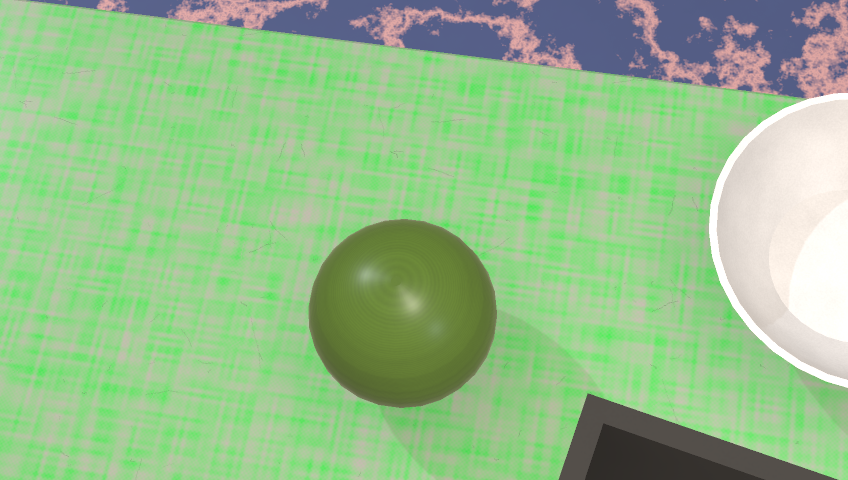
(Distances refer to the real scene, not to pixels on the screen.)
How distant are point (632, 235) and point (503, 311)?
2.53 inches

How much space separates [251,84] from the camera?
57.0cm

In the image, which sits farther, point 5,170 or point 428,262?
point 5,170

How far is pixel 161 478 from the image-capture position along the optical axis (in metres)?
0.50

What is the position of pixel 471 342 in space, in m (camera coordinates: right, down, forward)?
(0.017, 0.038, 0.463)

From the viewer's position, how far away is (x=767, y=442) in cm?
49.7

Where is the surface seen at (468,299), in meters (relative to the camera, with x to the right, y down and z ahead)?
(0.016, 0.022, 0.461)

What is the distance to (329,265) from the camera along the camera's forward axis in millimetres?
472

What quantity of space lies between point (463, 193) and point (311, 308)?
0.335 feet

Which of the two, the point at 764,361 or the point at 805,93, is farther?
the point at 805,93

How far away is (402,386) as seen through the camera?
0.46m

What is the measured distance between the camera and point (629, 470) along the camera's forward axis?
36.9cm

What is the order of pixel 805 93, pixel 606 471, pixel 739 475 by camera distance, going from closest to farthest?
pixel 739 475 < pixel 606 471 < pixel 805 93

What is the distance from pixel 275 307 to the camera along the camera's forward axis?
0.53 m

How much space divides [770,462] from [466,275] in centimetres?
16.3

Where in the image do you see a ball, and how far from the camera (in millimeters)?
(402, 313), 450 millimeters

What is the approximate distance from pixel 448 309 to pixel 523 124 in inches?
5.14

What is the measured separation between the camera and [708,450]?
0.33 meters
